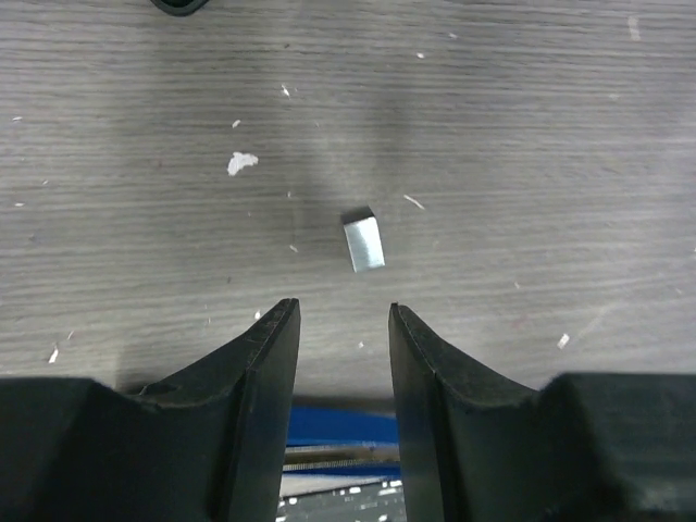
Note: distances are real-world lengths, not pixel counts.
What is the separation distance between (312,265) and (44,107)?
98 mm

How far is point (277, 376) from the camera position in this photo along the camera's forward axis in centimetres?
11.1

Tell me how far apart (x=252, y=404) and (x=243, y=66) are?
0.098 metres

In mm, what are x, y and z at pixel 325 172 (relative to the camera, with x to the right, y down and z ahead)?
(-8, -32, 149)

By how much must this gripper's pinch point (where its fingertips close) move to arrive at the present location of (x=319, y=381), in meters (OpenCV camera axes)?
(-0.011, 0.038, 0.050)

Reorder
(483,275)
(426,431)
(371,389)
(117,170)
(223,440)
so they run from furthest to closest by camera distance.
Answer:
(371,389)
(483,275)
(117,170)
(426,431)
(223,440)

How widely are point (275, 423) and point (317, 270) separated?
7.2cm

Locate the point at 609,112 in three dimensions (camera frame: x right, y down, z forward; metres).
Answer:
(0.099, -0.057, 0.161)

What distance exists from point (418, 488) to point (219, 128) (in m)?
0.116

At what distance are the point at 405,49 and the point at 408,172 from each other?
0.134 ft

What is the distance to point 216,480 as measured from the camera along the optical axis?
0.064 meters

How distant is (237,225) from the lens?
152 mm

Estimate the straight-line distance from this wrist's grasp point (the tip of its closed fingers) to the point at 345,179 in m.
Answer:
0.047

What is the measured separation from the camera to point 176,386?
0.074 metres

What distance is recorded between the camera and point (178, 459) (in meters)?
0.054

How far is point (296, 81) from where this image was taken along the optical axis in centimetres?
13.2

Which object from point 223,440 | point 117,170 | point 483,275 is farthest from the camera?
point 483,275

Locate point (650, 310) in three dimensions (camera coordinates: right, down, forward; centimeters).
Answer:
(16.1, 2.5, 22.5)

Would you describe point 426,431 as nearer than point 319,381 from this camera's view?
Yes

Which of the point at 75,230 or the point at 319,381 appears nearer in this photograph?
the point at 75,230

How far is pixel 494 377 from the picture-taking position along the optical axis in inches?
3.27

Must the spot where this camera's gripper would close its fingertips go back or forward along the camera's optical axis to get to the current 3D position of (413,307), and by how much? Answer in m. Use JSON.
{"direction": "forward", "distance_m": 0.040}

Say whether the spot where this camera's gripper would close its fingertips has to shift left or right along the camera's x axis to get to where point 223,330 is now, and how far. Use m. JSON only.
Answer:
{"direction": "left", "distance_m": 0.049}

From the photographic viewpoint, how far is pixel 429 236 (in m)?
0.172

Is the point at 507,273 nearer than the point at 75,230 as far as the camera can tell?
No

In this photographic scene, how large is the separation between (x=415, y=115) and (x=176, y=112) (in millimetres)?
77

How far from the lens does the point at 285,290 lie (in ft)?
0.559
